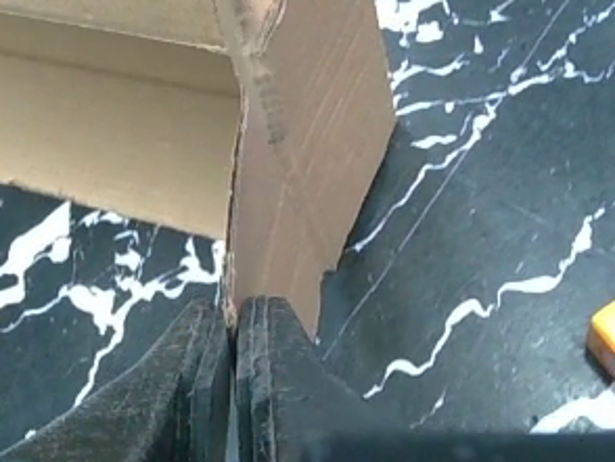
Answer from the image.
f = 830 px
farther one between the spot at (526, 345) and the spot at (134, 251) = the spot at (134, 251)
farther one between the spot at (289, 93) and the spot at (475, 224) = the spot at (475, 224)
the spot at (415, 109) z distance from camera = 24.2 centimeters
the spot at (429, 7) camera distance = 25.1 centimeters
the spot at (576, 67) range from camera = 23.3 centimeters
